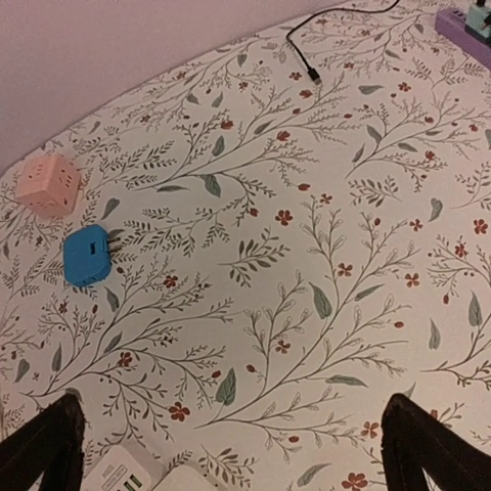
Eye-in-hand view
<question>How big is the gap between the gripper tips and the pink cube, in cm? Leave out the unit.</question>
<answer>37.4</answer>
